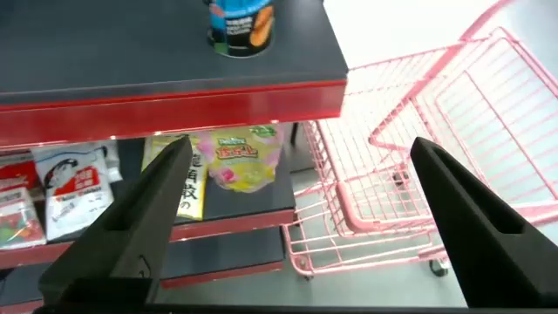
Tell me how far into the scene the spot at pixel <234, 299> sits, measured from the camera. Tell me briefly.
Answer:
Roughly 39.9 in from the viewpoint.
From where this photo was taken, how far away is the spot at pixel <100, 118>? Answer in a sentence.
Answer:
It's about 9.6 in away.
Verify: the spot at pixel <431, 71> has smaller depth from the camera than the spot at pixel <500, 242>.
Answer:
No.
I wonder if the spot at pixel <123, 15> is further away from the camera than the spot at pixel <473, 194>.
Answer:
Yes.
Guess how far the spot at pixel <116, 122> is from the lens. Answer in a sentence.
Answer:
I'd say 9.8 in.
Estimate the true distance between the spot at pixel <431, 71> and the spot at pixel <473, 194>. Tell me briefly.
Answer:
26.6 in or so.
